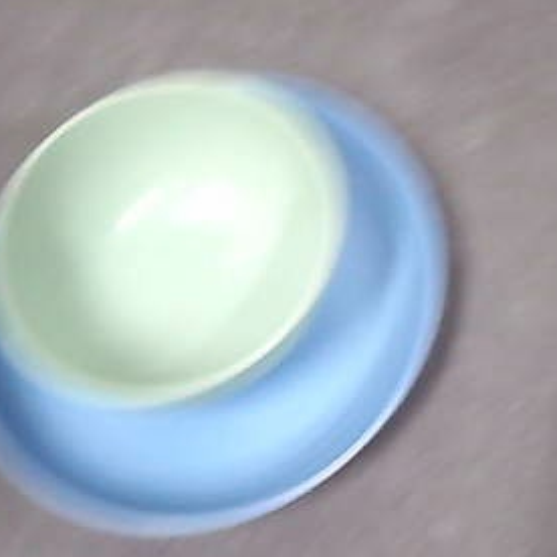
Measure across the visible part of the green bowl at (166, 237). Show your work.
Real size ≈ 13.8 cm
Opposite edges: (65, 385), (266, 90)
Size in pixels = √((266 - 65)² + (385 - 90)²) = 357 px
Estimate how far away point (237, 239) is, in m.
0.394
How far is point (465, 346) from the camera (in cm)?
37.1
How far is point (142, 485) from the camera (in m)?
0.364
